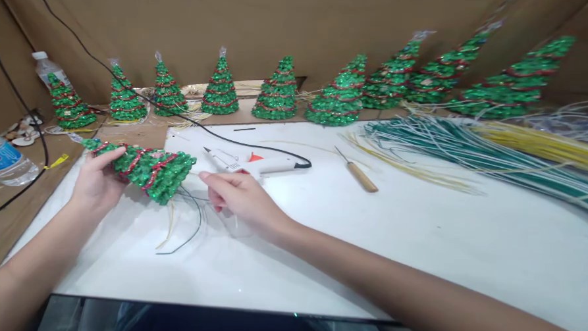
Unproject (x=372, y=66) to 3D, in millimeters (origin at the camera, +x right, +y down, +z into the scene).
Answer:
(209, -389, 784)

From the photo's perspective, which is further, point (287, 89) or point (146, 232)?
point (287, 89)

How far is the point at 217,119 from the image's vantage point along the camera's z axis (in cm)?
48.9

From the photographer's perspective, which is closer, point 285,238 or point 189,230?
point 285,238

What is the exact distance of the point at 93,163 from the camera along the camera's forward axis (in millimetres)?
171

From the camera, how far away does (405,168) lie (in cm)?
46.7

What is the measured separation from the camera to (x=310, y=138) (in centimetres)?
49.2

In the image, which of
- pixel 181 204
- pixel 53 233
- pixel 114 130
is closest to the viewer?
pixel 53 233

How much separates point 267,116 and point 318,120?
10.5cm

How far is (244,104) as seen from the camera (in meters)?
0.582

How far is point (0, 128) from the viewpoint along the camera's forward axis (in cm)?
20.5

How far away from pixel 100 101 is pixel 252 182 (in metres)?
0.597

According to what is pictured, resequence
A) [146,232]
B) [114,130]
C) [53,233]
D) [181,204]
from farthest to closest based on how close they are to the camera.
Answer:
[114,130]
[181,204]
[146,232]
[53,233]

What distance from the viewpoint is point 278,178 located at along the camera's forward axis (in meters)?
0.381

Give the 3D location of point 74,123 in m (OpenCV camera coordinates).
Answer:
(-0.484, -0.129, 0.326)

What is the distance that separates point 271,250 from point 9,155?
1.380 ft

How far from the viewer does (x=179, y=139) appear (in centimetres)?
40.5

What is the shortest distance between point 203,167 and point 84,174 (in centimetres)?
20.7

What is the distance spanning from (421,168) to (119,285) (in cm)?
48.4

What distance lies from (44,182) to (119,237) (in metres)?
0.215

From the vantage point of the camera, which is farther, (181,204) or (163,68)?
(163,68)

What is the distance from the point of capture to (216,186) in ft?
0.779

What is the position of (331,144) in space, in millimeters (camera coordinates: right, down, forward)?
(64, -53, 485)
